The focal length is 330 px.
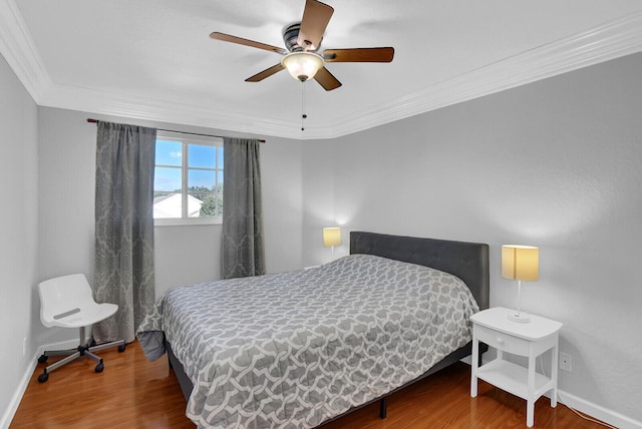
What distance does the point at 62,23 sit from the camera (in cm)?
207

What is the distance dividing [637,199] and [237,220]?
12.0 ft

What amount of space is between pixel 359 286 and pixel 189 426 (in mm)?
1638

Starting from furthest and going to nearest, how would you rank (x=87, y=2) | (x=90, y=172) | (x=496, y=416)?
(x=90, y=172), (x=496, y=416), (x=87, y=2)

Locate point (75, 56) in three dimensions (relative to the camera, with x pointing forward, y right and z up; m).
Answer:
(2.53, -1.90, 1.22)

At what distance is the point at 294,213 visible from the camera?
458cm

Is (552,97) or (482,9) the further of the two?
(552,97)

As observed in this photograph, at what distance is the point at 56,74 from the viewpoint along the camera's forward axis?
2855 mm

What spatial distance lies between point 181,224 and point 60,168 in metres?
1.23

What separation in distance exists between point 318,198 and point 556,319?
9.67 ft

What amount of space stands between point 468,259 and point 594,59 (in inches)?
65.3

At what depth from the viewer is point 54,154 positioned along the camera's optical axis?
315cm

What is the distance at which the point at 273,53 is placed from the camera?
2.47 metres

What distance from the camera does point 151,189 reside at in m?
3.57

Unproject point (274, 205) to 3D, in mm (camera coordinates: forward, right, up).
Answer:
(4422, -631, 115)

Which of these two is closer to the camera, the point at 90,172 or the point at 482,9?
the point at 482,9

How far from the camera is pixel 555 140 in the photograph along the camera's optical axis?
241 cm

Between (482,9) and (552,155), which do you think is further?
(552,155)

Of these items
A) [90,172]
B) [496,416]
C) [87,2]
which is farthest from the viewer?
[90,172]

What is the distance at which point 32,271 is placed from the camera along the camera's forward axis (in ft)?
9.37

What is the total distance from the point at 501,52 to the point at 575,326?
2060 mm

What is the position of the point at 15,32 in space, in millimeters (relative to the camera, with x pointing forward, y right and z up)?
(2100, -1962, 1170)

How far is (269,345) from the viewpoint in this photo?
5.80 ft
